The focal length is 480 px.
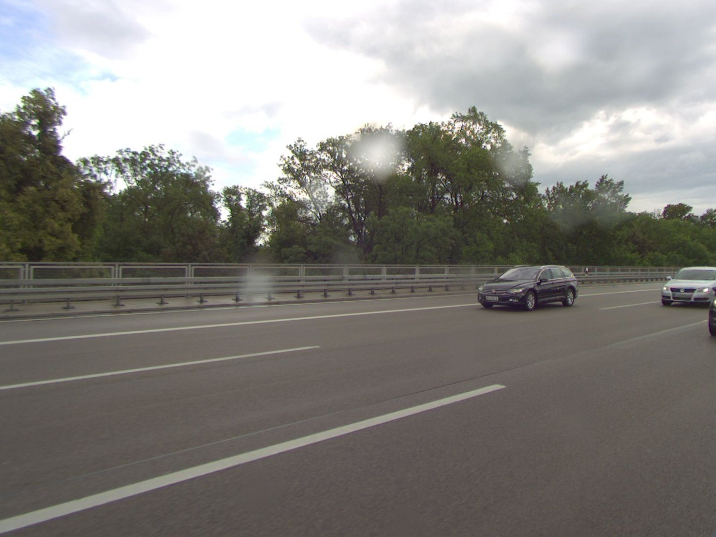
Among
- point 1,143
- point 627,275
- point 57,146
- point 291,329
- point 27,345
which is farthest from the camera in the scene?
point 627,275

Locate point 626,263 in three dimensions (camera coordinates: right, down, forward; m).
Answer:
(25.97, -0.46, 46.11)

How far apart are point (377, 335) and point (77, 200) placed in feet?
96.5

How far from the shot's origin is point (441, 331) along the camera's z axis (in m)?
10.4

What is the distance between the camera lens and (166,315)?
42.9 ft

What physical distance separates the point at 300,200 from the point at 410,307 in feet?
125

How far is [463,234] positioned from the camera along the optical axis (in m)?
41.9

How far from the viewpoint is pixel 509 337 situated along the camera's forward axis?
9.65 metres

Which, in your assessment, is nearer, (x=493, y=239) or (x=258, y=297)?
(x=258, y=297)

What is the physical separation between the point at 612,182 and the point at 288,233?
33678 mm

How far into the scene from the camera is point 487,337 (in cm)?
956

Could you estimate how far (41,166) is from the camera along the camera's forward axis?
30624mm

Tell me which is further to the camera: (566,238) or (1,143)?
(566,238)

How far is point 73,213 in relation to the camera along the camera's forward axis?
3188 cm

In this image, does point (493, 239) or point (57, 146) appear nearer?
point (57, 146)

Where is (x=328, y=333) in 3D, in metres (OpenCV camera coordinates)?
(-0.60, 1.29, 10.06)

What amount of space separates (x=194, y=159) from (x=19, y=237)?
2931 cm

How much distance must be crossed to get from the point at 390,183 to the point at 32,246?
28551 millimetres

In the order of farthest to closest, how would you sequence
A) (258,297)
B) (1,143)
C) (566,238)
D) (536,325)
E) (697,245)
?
1. (697,245)
2. (566,238)
3. (1,143)
4. (258,297)
5. (536,325)

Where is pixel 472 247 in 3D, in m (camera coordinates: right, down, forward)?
(9.79, -1.76, 40.86)

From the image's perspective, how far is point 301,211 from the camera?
51.7 meters

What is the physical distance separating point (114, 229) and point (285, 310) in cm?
5304

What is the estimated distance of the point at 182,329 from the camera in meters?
10.5
